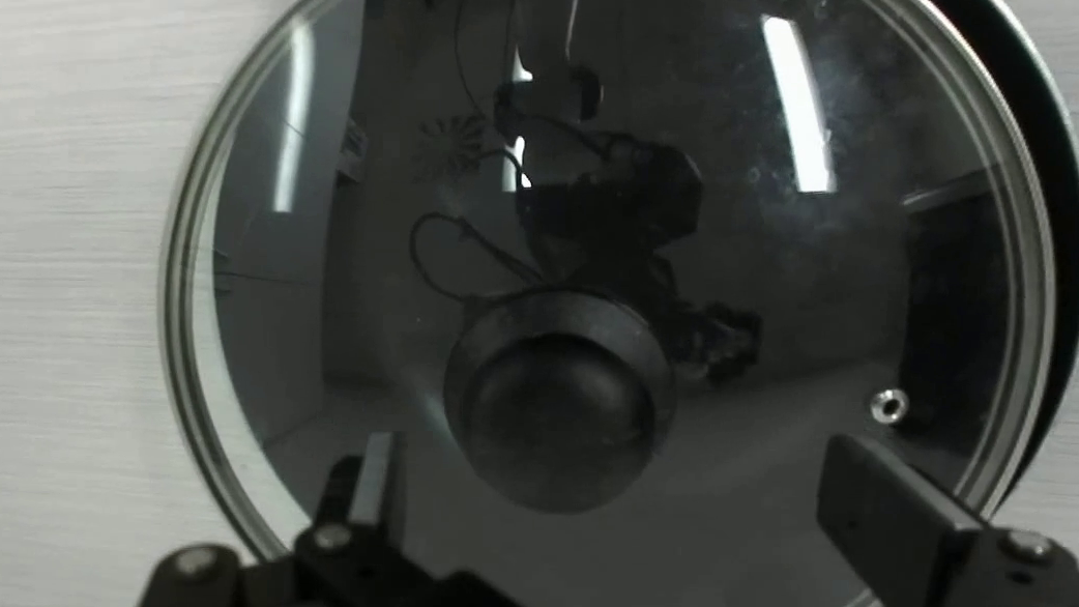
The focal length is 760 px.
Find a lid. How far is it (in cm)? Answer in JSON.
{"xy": [634, 195], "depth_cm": 29.3}
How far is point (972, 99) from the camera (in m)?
0.175
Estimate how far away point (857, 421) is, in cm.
29.8
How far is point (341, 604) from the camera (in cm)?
10.5
